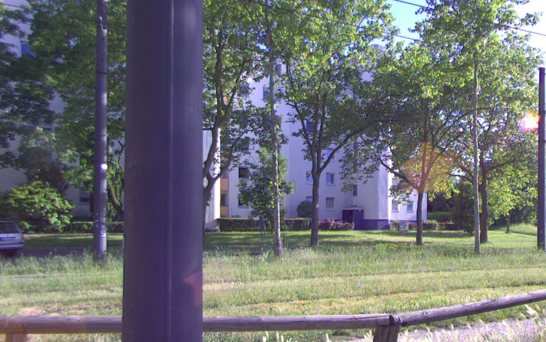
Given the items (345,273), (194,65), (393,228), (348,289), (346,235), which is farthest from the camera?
(393,228)

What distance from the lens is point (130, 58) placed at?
6.48ft

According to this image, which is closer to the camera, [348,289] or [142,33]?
[142,33]

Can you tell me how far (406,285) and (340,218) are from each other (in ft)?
146

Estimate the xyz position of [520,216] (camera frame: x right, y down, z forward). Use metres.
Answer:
(36.04, 6.16, 61.60)

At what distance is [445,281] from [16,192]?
33558 millimetres

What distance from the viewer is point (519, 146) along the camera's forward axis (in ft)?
87.8

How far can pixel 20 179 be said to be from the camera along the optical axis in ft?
131

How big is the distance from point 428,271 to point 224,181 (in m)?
36.7

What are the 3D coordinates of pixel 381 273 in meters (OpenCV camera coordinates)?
(2.63, 2.37, 10.60)

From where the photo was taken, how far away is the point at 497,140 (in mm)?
30648

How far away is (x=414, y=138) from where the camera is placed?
118 feet

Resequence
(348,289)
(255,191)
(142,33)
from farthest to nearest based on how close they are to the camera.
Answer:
1. (255,191)
2. (348,289)
3. (142,33)

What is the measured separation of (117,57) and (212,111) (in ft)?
71.9

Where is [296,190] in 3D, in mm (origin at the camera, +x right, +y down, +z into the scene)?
(2698, 2118, 50783)

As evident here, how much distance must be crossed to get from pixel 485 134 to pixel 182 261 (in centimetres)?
2341

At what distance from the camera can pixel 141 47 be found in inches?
77.3

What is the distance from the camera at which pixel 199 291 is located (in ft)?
27.4

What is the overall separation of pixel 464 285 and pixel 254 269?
5.28m

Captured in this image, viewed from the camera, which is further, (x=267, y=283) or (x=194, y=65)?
(x=267, y=283)

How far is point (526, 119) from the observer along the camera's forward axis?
1073 inches

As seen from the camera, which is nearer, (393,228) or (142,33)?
(142,33)

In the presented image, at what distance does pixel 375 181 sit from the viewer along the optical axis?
50.6m
